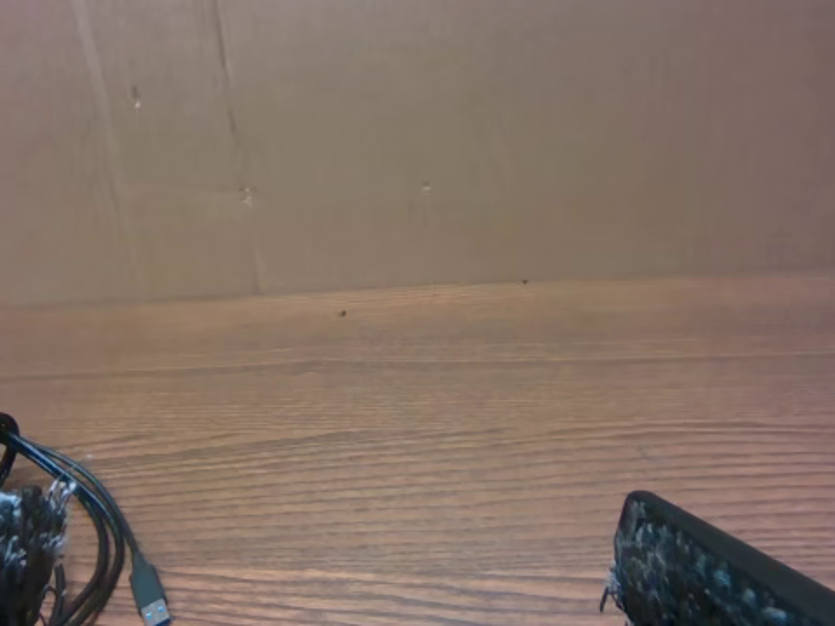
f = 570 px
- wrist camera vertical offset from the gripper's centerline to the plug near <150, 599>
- Down: 7.4 inches
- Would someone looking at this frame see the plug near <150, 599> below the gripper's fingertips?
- Yes
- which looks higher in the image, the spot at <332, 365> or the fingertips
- The spot at <332, 365>
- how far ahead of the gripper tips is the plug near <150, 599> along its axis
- 5.2 inches
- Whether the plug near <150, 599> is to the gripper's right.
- No
